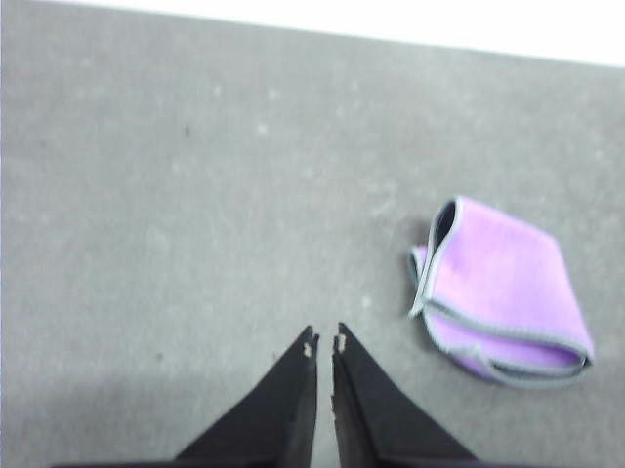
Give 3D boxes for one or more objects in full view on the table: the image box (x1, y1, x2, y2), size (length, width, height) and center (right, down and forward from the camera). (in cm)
- purple folded cloth: [409, 197, 594, 387]; [14.0, 12.8, 5.0]; [14.4, 4.4, 34.3] cm

